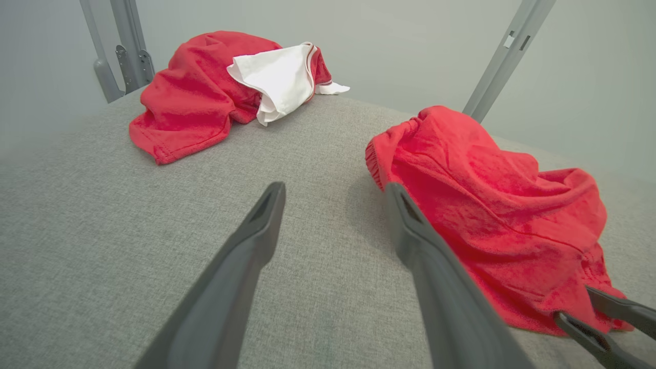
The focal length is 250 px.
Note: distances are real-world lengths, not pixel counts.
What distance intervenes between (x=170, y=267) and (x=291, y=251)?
0.083m

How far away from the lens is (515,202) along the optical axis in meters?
0.168

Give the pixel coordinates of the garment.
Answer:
(487, 205)

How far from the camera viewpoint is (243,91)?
291 millimetres

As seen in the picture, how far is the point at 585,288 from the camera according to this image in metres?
0.162

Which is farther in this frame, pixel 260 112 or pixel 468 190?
pixel 260 112

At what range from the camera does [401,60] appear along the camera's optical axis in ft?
2.168

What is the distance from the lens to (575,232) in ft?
0.558

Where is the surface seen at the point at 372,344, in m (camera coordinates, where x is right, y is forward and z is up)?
(0.027, 0.154, -0.105)

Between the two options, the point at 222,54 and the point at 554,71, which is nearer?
the point at 222,54

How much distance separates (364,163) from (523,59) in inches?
24.93

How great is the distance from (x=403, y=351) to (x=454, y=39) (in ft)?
2.266

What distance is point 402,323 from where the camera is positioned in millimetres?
164

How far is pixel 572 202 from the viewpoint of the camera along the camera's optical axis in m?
0.186

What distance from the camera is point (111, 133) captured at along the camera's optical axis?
0.848 feet

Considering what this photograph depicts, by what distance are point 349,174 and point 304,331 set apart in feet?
0.488

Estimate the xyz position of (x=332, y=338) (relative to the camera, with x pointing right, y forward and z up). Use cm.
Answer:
(0.3, 15.3, -10.1)
